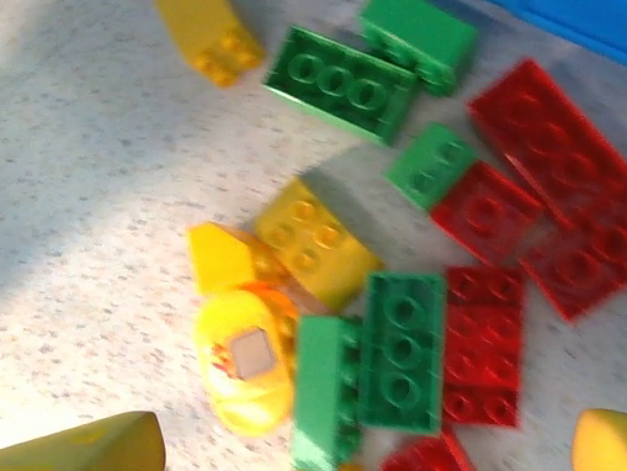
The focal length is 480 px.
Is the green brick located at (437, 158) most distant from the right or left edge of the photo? left
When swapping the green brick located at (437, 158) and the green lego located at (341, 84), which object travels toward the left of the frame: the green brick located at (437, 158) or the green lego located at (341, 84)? the green brick
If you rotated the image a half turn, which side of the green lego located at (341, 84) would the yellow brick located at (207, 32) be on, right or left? right
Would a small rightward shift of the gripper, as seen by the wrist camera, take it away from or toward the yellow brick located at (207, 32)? away from
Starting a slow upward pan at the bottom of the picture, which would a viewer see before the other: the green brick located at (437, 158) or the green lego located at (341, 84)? the green brick
